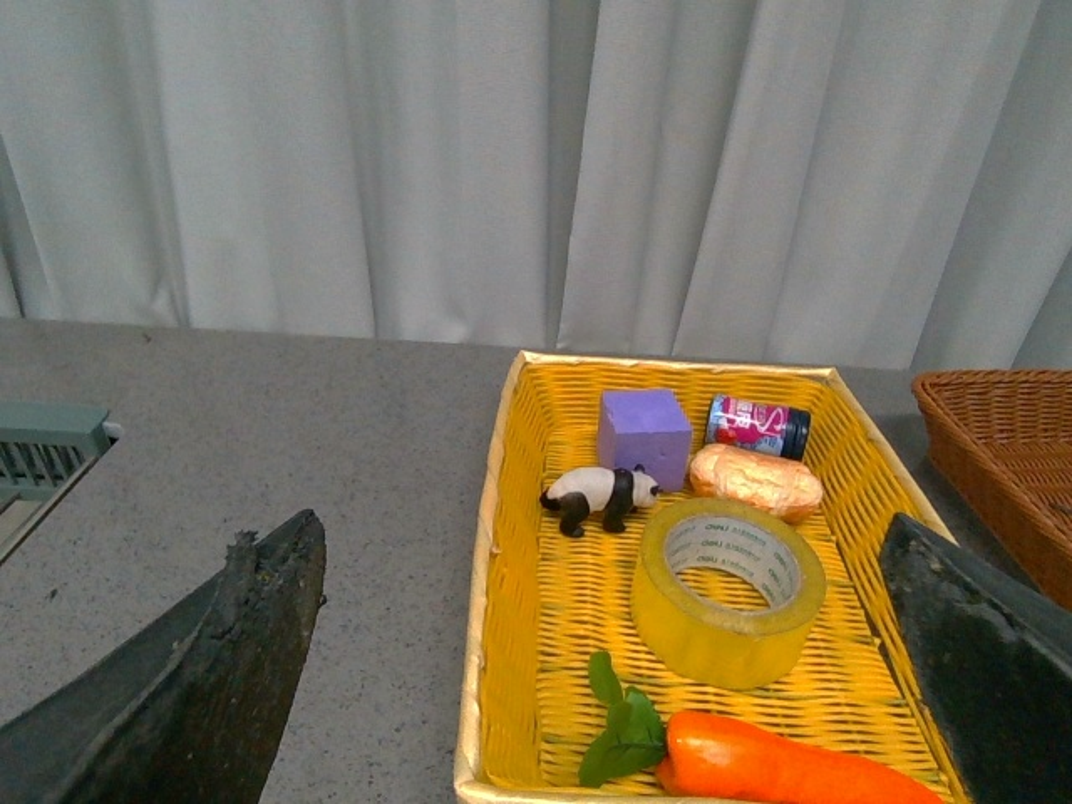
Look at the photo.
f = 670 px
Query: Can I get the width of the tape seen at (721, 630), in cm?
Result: Around 10.4 cm across.
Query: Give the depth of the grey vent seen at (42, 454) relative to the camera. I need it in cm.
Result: Somewhere near 57.9 cm.
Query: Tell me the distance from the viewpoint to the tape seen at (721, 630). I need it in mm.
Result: Looks like 362 mm.
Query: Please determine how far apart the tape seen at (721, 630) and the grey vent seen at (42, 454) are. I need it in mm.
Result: It comes to 580 mm.
